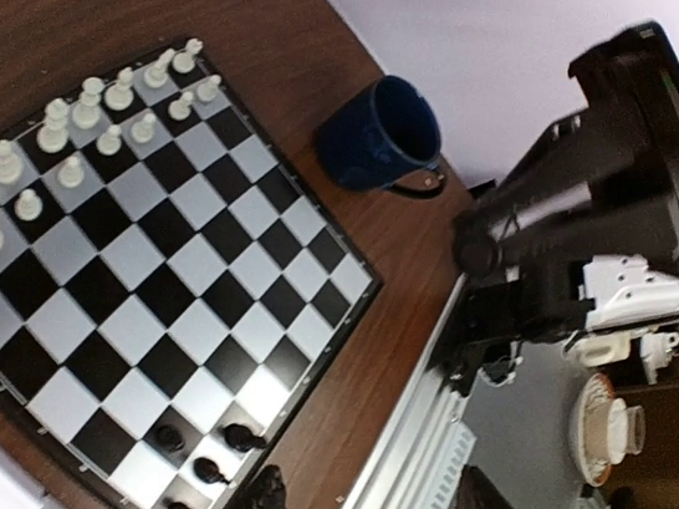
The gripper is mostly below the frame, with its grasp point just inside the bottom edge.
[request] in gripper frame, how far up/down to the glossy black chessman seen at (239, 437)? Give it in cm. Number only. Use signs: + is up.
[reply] -11.3
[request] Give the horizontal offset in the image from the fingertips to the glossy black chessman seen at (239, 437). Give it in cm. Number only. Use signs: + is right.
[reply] -8.5
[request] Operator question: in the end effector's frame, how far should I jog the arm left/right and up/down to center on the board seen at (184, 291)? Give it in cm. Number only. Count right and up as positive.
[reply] (-12.1, -3.1)
